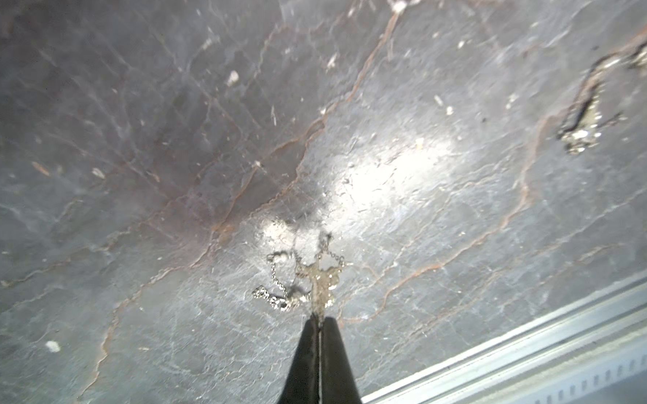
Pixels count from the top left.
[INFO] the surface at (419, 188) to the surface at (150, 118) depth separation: 3.0 cm
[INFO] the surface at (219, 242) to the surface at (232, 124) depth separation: 2.0 cm
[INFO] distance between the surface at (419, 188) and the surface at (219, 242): 10.7 cm
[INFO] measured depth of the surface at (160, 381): 15.6 cm
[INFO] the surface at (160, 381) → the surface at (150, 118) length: 15.5 cm
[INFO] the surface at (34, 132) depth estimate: 9.6 cm
